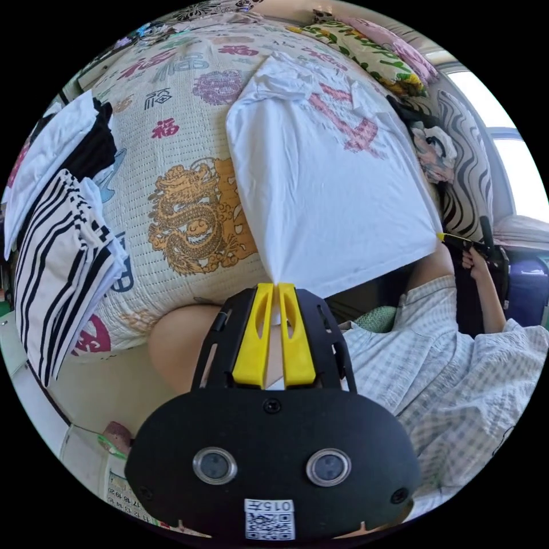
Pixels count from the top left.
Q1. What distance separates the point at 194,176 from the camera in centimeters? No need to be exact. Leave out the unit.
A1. 21

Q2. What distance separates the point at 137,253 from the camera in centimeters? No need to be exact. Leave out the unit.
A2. 19

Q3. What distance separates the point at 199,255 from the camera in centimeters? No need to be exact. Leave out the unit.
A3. 23

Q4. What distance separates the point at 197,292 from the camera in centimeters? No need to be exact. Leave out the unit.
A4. 25

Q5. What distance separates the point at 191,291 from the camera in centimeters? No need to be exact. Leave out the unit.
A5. 24

